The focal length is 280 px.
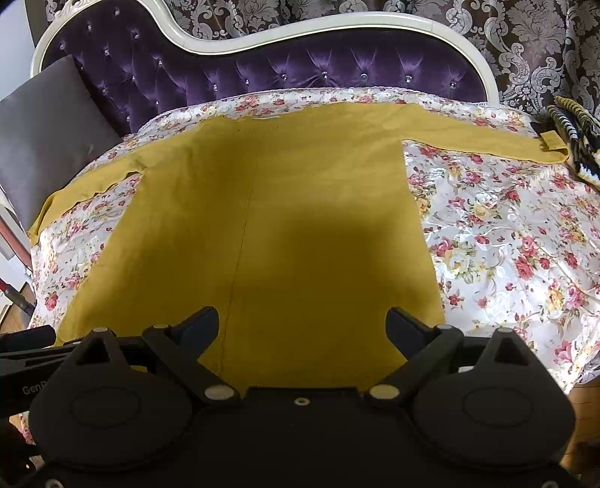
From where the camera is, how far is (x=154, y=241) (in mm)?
301

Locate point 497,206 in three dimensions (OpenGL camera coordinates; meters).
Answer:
(0.234, 0.049, -0.276)

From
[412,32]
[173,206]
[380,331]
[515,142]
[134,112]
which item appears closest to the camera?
[380,331]

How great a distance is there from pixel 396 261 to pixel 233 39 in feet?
2.21

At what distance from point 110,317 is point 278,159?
0.29m

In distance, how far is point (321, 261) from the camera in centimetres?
25.5

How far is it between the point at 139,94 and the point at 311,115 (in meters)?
0.55

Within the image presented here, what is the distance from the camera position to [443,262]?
9.86 inches

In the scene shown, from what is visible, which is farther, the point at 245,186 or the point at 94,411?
the point at 245,186

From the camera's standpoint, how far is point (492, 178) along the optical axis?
31.7cm

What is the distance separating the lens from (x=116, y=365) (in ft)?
0.19

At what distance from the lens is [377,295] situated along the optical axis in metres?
0.23

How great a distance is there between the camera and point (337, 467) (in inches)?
1.45

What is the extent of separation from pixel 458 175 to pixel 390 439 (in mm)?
362

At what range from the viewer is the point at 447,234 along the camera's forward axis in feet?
0.88

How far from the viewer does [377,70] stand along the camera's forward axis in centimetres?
50.0

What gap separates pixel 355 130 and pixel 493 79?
1.403ft

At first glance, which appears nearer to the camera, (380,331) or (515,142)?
(380,331)

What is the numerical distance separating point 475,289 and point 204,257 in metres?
0.27

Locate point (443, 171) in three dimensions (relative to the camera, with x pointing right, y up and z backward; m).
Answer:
(0.180, 0.097, -0.320)

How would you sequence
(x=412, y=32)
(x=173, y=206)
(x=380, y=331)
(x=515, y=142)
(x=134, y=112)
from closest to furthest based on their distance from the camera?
(x=380, y=331) < (x=173, y=206) < (x=515, y=142) < (x=412, y=32) < (x=134, y=112)

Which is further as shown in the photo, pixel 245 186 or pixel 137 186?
pixel 137 186

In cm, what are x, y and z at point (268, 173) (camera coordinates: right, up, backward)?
(-4.5, 9.5, -35.3)
